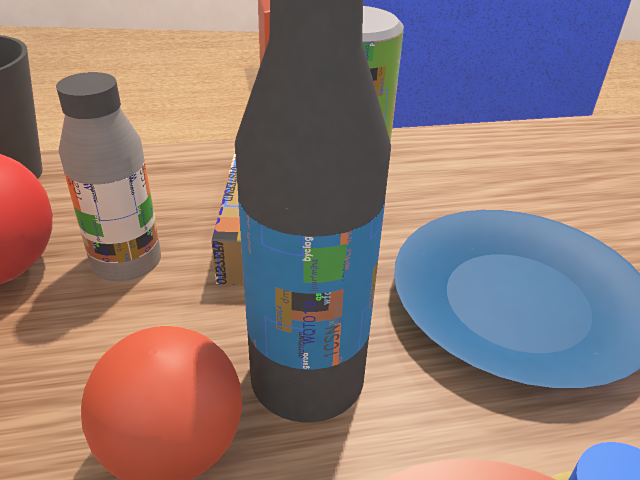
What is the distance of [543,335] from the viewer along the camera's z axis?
1.093ft

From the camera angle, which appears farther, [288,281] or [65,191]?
[65,191]

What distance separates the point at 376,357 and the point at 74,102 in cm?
20.6

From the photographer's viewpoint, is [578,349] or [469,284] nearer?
[578,349]

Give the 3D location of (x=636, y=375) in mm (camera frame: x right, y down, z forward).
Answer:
(170, 73, 318)

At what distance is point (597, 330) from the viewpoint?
0.335 metres

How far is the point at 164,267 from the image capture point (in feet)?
1.233

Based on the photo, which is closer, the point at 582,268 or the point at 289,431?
the point at 289,431

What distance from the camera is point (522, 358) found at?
0.313 metres

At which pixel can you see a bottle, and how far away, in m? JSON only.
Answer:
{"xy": [107, 178], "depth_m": 0.320}

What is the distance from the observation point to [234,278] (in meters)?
0.361

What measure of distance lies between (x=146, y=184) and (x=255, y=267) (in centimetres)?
13.7

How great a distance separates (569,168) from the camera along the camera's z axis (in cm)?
48.8

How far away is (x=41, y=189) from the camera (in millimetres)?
351

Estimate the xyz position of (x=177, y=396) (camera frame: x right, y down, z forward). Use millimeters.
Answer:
(-55, 60, 226)

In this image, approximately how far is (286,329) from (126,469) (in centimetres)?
8.2

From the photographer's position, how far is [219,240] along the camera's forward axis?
34.3 centimetres

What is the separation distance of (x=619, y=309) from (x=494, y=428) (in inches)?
4.54
